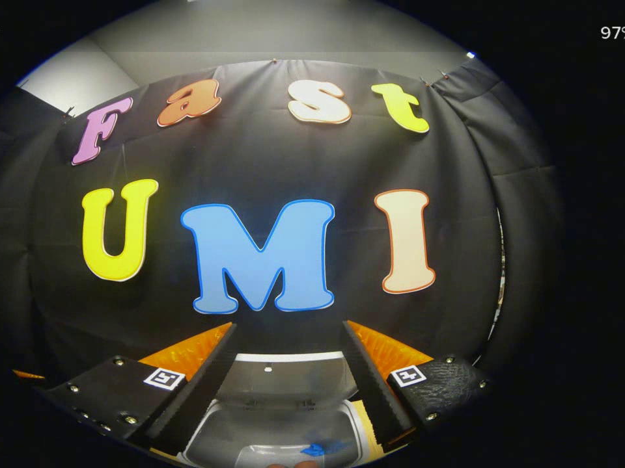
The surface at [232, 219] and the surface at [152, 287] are 28.0 centimetres apart.
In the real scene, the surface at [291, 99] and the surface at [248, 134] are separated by 20.7 centimetres, point to point.
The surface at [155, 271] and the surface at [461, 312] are 85.9 centimetres apart.
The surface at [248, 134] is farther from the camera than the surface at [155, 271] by 8.6 centimetres.
